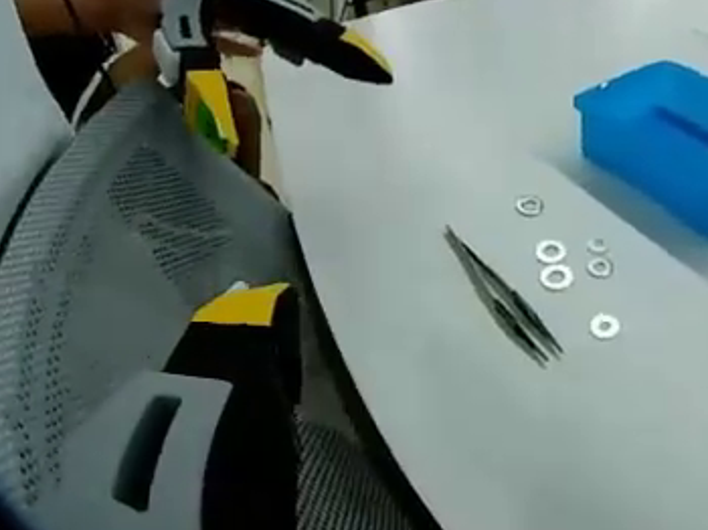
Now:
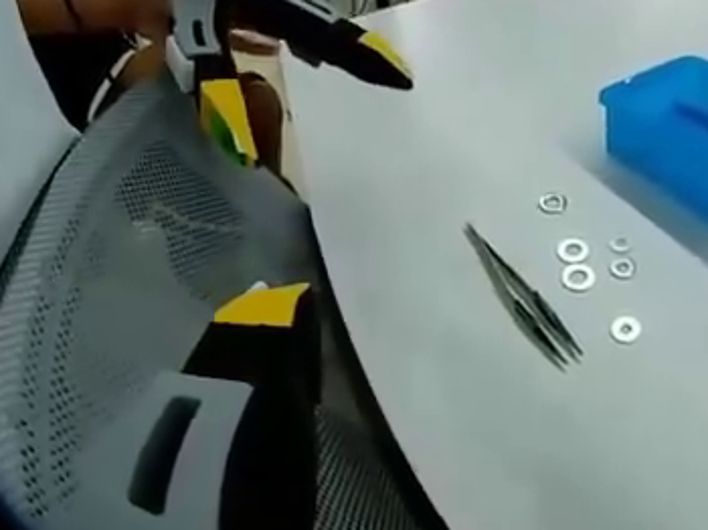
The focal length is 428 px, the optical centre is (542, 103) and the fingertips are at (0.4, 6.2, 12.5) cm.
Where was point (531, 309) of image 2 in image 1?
[511, 308]
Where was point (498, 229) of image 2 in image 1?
[476, 232]
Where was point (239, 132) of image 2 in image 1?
[222, 119]
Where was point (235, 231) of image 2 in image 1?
[220, 236]
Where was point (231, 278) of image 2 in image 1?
[215, 282]
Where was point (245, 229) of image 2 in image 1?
[229, 233]
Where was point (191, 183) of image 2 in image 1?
[177, 188]
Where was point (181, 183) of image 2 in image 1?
[168, 187]
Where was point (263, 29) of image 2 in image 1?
[248, 29]
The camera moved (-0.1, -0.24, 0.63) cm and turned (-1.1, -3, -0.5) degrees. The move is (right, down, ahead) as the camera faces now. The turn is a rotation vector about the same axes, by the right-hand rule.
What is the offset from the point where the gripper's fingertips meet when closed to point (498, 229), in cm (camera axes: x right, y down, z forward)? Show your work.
In image 1: (476, 232)
Lens distortion: small
Corrected for the turn = (476, 232) rotated by (1.1, 3, 0.5) degrees = (498, 222)
Shift in y = 222 − 229 = -7 px, too small to triangulate
Depth ≈ 27.8 cm
Right of the camera ≈ -2.9 cm
Down from the camera ≈ 8.5 cm
From the fingertips = (right, down, depth) − fingertips = (-2.9, 8.5, 27.8) − (0.4, 6.2, 12.5) = (-3.3, 2.3, 15.3) cm
Is that point where the fingertips would close? no
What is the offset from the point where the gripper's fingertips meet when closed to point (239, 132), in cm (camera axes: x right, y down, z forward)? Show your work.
In image 1: (222, 119)
Lens distortion: too large to triangulate
Depth ≈ 15.8 cm
Right of the camera ≈ -13.7 cm
Down from the camera ≈ 1.3 cm
From the fingertips = (right, down, depth) − fingertips = (-13.7, 1.3, 15.8) − (0.4, 6.2, 12.5) = (-14.1, -4.9, 3.3) cm
Is that point where the fingertips would close? no
